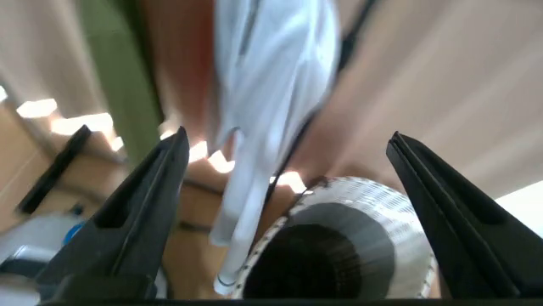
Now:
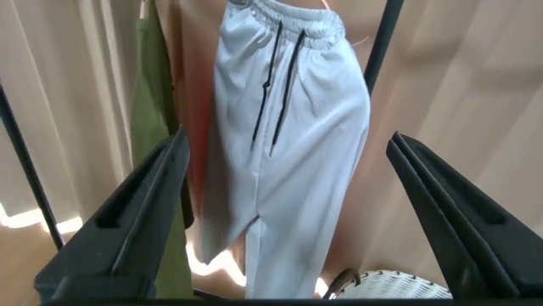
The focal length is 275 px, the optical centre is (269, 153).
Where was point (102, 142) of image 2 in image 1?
[55, 18]
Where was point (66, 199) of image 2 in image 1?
[30, 82]
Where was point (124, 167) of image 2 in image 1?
[88, 50]
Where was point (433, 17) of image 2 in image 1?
out of view
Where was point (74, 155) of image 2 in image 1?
[24, 31]
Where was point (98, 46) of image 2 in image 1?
out of view
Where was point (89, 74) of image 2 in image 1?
out of view
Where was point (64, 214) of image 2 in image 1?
[32, 96]
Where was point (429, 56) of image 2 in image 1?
out of view
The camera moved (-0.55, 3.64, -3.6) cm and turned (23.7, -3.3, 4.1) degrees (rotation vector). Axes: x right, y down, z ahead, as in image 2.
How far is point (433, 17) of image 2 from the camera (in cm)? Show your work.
Same point in image 1: out of view, so can't triangulate
Estimated depth ~ 56.1 cm
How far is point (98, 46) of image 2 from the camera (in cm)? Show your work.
Same point in image 1: out of view, so can't triangulate
Estimated depth ~ 61.2 cm
